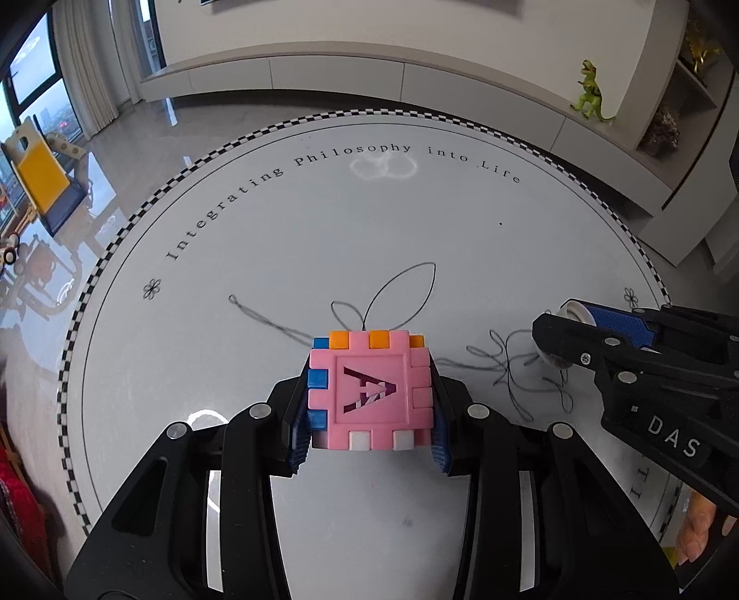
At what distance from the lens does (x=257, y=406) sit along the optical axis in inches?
2.98

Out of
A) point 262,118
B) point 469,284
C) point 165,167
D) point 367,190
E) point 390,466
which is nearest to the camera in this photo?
point 390,466

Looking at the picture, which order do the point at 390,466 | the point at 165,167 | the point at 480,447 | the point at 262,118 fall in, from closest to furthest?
the point at 480,447 < the point at 390,466 < the point at 165,167 < the point at 262,118

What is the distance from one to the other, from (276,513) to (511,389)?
0.189 m

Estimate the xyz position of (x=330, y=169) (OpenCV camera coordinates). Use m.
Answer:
(-0.047, -0.144, 0.304)

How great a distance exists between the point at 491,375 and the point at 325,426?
0.515ft

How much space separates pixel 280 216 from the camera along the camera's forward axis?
0.263m

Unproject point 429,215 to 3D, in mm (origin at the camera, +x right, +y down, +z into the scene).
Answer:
(57, -79, 272)

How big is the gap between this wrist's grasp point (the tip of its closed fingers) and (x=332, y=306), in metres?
0.096

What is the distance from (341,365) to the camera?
3.41 inches

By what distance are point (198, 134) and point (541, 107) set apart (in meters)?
1.616

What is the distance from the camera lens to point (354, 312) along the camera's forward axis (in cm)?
21.6

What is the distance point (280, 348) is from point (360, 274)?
8.8 cm

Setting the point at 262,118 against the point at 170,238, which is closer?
the point at 170,238

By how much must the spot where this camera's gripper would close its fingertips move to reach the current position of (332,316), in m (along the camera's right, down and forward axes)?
(-0.029, -0.018, 0.083)

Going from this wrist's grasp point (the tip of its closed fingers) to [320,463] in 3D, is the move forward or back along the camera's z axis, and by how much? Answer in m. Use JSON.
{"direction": "forward", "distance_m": 0.029}

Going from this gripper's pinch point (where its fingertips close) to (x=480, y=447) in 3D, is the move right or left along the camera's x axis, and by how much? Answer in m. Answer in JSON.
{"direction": "right", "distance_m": 0.030}

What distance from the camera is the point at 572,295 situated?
0.235 m

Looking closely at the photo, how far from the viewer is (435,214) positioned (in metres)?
0.274

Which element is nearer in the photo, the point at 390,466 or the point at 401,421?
the point at 401,421

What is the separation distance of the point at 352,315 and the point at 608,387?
0.575ft

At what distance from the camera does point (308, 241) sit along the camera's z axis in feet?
0.816

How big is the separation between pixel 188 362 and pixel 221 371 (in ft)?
0.106

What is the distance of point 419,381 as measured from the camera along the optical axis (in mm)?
86

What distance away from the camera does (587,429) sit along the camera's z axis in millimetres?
169

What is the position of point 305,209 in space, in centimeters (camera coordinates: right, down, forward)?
(-6.6, -8.5, 27.0)

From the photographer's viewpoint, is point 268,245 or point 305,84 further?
point 305,84
